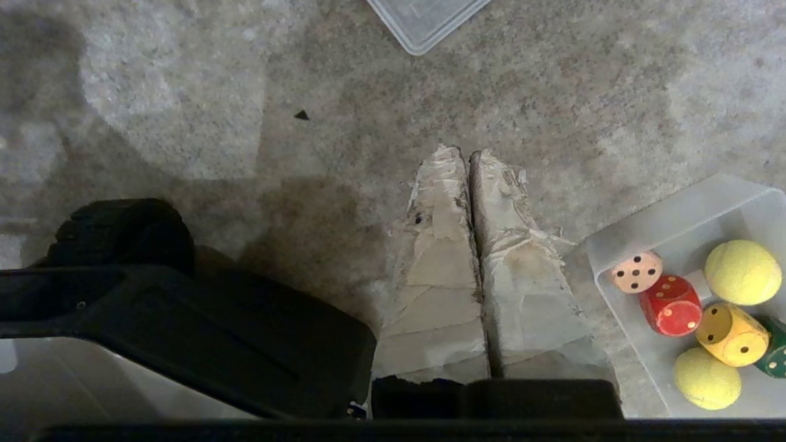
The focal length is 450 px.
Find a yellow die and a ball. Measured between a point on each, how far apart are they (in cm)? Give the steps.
Yellow die: pixel (732, 335), depth ~ 46.7 cm
Ball: pixel (742, 271), depth ~ 43.6 cm
Gap in the image plane ~ 7.4 cm
Depth gap = 46.7 - 43.6 = 3.1 cm
Straight-line distance = sqrt(gap in the image plane**2 + depth gap**2) = sqrt(7.4**2 + 3.1**2) = 8.0 cm
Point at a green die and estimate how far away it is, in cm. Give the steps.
Pixel: (785, 360)
Edge pixels: (782, 378), (783, 324)
Span in the image = sqrt((783 - 782)**2 + (378 - 324)**2) = 54 px
Actual span ~ 5.8 cm
Depth = focal length * actual span / span in the image = 450 * 5.8 / 54 = 48.3 cm
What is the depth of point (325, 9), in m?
0.418
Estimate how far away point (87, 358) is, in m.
0.261
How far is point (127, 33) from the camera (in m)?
0.434
